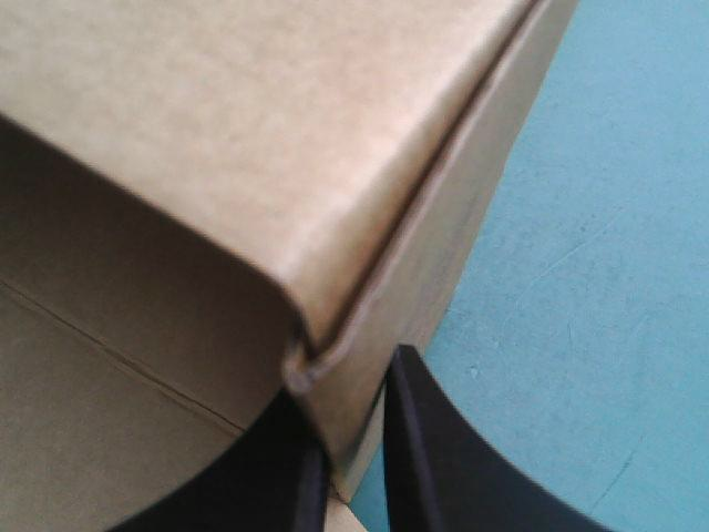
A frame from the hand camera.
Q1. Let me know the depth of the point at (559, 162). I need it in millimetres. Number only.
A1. 287

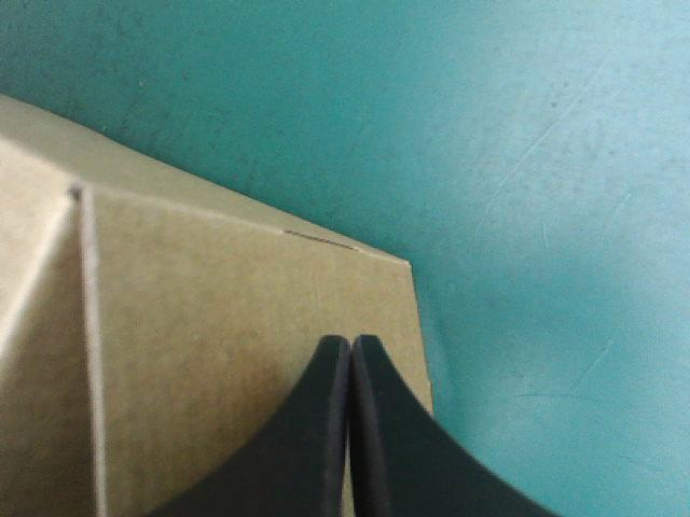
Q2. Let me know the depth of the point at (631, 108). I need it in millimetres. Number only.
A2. 221

